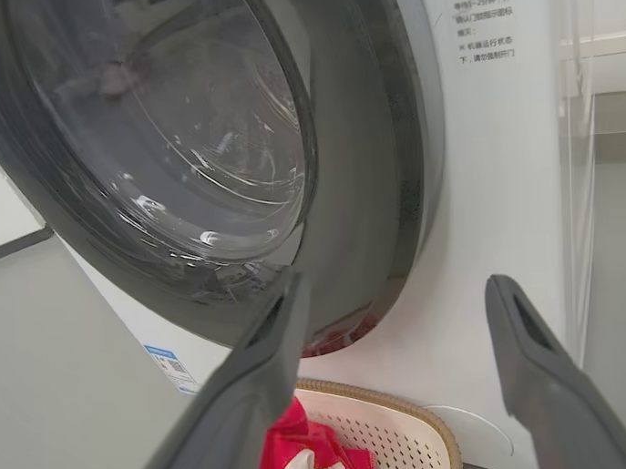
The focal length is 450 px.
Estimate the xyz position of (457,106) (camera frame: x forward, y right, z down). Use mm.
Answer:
(259, 88, -79)

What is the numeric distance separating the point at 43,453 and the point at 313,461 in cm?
60.2

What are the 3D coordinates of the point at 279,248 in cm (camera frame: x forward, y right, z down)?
(42.8, -3.0, 1.2)

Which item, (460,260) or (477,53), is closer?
(477,53)

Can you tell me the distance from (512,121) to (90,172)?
44.1cm

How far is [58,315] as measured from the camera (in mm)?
1180

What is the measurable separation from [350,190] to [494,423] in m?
0.300

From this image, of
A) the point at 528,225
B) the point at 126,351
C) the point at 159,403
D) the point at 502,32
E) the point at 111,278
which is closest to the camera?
the point at 502,32

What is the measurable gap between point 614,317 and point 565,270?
16.77 inches

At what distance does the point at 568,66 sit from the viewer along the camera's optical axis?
246 mm

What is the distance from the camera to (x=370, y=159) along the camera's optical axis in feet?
0.874

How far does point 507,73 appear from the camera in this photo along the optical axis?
233mm

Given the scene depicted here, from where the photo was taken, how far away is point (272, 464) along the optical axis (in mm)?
414

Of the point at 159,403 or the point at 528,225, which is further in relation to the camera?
the point at 159,403

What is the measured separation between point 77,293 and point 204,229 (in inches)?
35.10

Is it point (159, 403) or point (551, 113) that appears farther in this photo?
point (159, 403)

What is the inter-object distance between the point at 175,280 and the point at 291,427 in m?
0.198

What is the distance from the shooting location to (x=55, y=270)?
1409 mm

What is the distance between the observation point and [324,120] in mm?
274

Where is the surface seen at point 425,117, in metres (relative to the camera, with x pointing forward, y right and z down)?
(0.240, 0.063, -0.065)

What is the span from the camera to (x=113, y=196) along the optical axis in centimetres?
51.5

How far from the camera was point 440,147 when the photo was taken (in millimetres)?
273

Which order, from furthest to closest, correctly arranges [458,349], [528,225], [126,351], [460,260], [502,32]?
[126,351] > [458,349] > [460,260] > [528,225] > [502,32]
